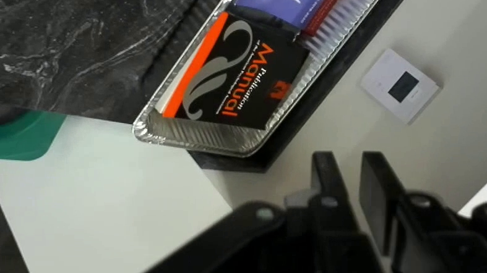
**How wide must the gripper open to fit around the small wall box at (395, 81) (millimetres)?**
83 millimetres.

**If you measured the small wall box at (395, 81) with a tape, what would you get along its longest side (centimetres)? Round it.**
12 centimetres.

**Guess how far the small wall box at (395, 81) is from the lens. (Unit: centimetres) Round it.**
80 centimetres.

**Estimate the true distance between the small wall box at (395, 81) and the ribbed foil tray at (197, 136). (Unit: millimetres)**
359 millimetres.

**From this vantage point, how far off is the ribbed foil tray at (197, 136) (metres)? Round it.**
0.79 metres.

